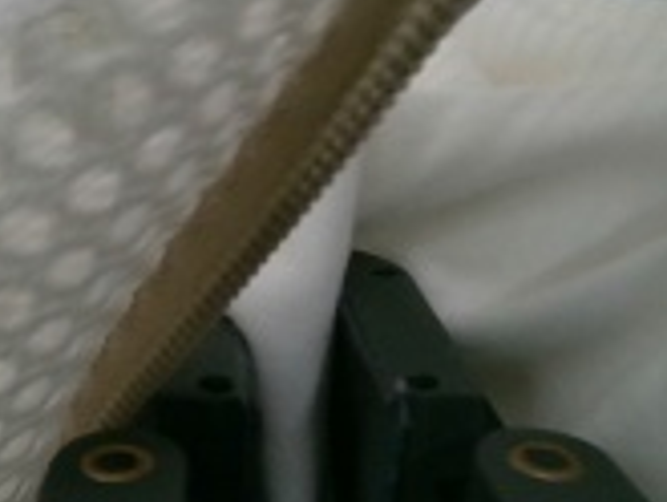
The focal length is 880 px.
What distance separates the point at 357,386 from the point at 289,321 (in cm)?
1.1

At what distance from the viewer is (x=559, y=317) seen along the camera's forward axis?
131 millimetres

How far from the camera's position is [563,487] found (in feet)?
0.228

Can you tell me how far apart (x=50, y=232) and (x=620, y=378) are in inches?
3.35

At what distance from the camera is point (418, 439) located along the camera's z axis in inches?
2.97

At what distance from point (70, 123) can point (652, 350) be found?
0.090 meters

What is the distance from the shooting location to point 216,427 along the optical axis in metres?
0.077

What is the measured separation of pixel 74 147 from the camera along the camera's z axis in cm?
8.1

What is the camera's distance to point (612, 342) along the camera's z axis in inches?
5.18

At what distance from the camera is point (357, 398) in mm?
83

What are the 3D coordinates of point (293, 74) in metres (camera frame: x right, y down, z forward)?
(-0.004, -0.014, 0.071)

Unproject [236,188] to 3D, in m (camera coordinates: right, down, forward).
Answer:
(-0.009, -0.005, 0.075)

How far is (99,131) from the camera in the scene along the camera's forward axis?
0.265ft

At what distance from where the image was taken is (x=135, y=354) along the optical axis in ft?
0.256

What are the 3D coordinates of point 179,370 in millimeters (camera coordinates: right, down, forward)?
(-15, 11, 81)
